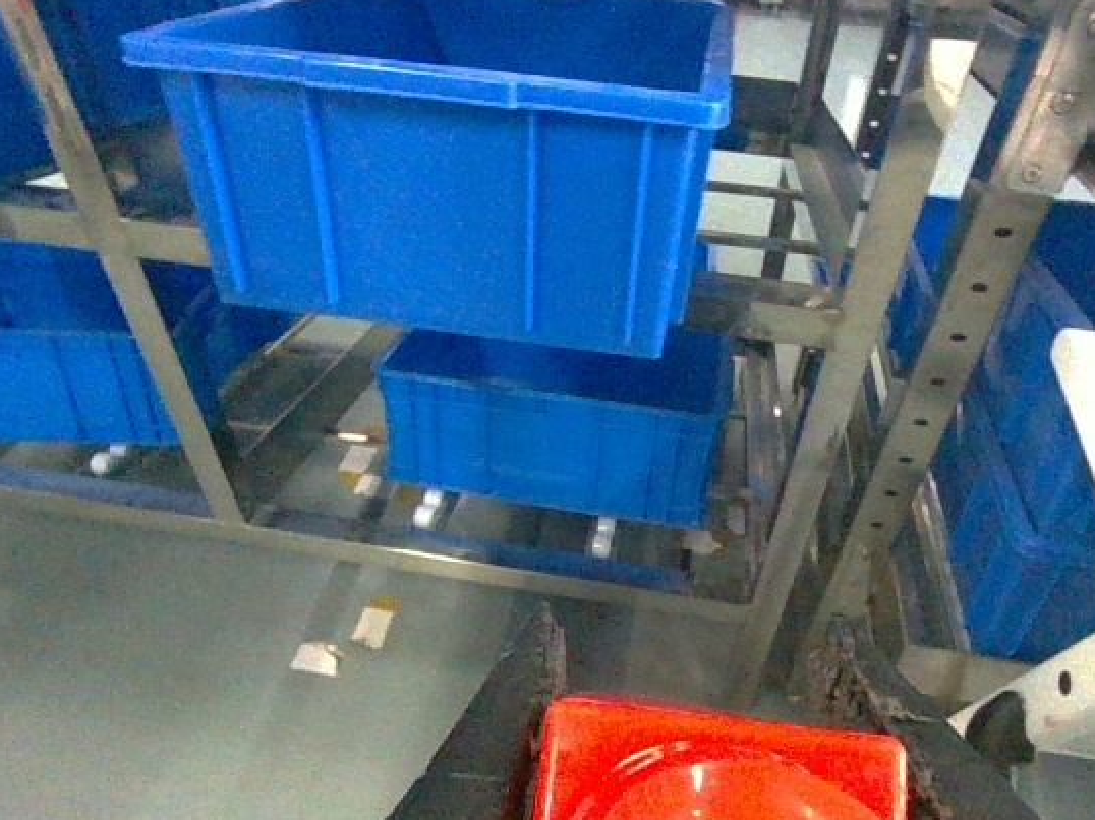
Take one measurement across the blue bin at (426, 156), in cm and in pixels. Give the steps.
Actual size ≈ 32.5 cm
Edge pixels: (180, 136), (705, 180)
Size in the image = √((705 − 180)² + (180 − 136)²) = 527 px
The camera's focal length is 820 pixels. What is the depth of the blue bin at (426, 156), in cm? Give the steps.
Distance = focal length × actual size / size in the image = 820 × 32.5 / 527 = 50.6 cm
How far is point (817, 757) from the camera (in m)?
0.079
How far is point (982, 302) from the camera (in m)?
0.671
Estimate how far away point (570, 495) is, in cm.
103.6
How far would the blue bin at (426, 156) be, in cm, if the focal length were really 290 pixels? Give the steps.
Distance = focal length × actual size / size in the image = 290 × 32.5 / 527 = 17.9 cm
